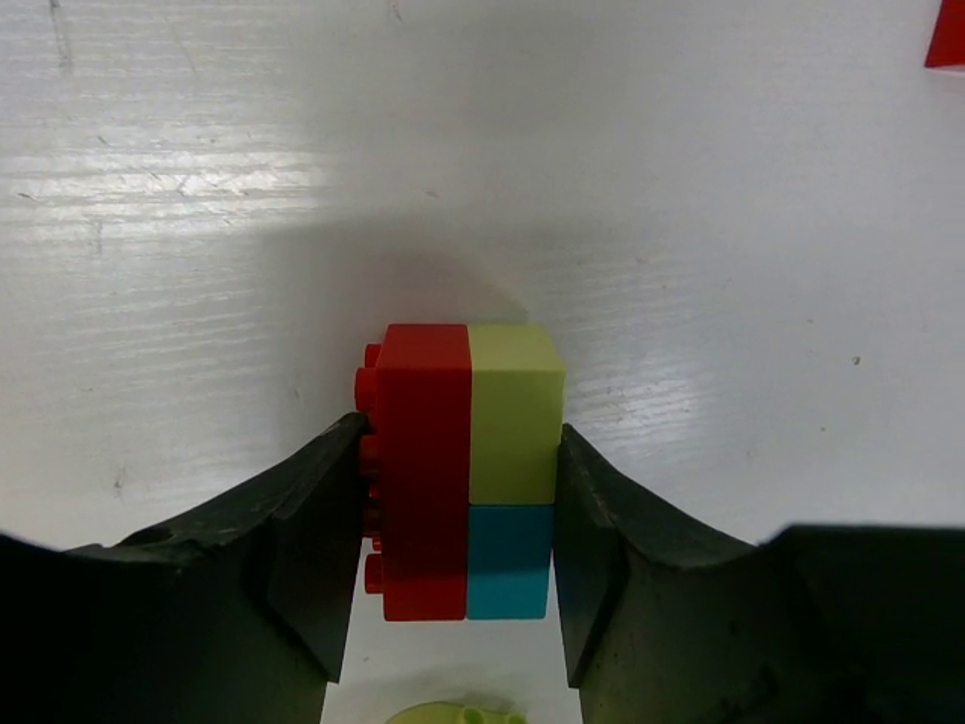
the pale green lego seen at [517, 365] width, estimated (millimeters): 19
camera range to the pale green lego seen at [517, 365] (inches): 4.8
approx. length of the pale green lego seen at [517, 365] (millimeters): 43
